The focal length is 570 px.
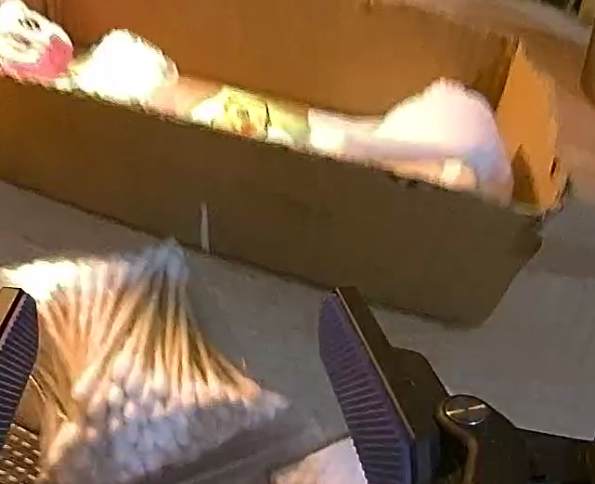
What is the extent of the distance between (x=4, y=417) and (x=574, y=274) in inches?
9.24

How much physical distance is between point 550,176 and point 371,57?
0.121 metres

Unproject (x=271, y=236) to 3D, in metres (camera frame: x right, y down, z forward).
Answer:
(-0.009, -0.002, 0.197)

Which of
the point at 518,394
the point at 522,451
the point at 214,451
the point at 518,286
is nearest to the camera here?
the point at 522,451

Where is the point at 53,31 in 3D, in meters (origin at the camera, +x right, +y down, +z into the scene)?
(-0.118, -0.102, 0.247)

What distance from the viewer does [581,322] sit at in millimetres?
223

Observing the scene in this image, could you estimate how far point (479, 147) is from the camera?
173 millimetres

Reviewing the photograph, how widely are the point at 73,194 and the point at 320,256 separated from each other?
0.101m

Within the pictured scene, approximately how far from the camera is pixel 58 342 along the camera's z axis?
149 millimetres

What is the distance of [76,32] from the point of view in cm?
28.9

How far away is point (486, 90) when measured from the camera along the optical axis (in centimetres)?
26.4

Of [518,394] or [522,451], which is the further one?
[518,394]

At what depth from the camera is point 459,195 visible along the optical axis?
0.161 m

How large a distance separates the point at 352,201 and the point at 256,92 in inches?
5.61

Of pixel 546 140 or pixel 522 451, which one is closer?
pixel 522 451

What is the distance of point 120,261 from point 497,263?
0.121m

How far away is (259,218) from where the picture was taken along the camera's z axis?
191mm

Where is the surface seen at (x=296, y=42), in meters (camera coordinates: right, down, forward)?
(0.001, -0.097, 0.270)

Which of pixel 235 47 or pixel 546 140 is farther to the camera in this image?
pixel 235 47

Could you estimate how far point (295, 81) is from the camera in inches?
11.16

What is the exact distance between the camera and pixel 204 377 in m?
0.156

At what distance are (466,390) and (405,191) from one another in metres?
0.080

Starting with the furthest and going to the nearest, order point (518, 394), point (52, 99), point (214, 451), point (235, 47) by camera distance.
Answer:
point (235, 47) > point (518, 394) > point (52, 99) > point (214, 451)
